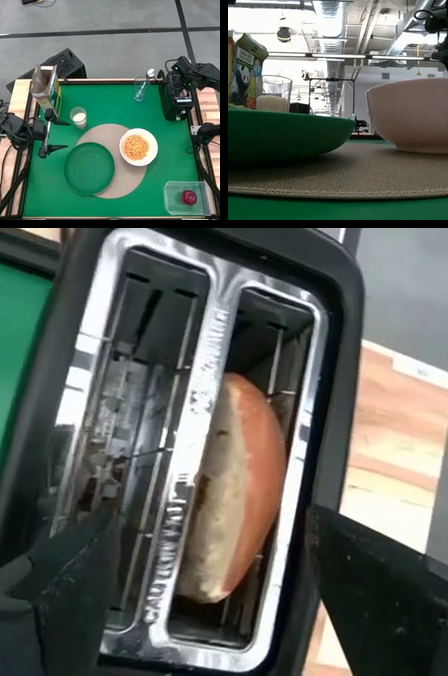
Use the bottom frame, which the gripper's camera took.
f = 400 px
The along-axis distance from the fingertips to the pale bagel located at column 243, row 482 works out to 1.6 in.
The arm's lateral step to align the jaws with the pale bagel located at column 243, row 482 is 0.5 in to the right.
